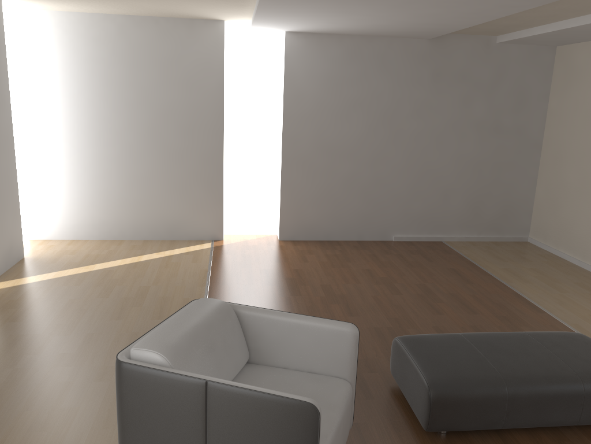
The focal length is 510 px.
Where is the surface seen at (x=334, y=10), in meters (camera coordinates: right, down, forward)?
(0.34, -1.85, 4.48)

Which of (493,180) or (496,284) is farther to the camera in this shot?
(493,180)

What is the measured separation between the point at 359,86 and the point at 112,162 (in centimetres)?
308

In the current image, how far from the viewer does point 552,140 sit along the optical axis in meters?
6.45

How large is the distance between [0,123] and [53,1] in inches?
51.5

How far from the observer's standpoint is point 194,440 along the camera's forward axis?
81.3 inches

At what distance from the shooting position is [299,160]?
20.7ft

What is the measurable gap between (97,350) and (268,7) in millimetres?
3104

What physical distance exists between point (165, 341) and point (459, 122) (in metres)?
5.29

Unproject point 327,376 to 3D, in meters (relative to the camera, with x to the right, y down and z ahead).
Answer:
(0.16, 0.78, 2.61)

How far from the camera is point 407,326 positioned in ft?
13.5

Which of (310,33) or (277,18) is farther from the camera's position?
(310,33)

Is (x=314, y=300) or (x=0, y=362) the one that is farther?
(x=314, y=300)

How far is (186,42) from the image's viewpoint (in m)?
5.83

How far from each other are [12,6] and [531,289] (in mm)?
6086

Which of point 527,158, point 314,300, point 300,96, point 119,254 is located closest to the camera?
point 314,300

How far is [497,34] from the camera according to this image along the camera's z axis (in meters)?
6.16

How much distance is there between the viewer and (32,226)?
6.10 m

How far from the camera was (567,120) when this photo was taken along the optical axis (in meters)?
6.17

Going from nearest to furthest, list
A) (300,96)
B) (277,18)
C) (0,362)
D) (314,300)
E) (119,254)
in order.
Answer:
(0,362) → (314,300) → (277,18) → (119,254) → (300,96)

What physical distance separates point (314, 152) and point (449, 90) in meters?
1.84

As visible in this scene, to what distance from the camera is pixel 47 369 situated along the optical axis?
328 cm

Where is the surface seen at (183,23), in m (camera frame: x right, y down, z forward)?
(-1.27, -2.24, 5.78)
